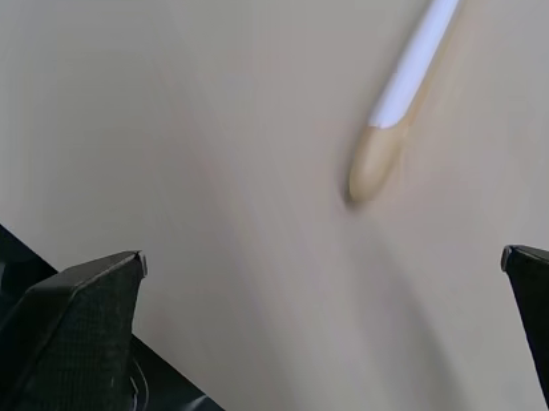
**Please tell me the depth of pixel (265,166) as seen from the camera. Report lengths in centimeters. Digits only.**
18.7

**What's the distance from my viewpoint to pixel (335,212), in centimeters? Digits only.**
17.4

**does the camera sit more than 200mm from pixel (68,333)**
no

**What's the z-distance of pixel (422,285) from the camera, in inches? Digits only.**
6.2

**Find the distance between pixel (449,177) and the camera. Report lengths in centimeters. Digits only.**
17.0

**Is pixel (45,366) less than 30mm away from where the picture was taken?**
no

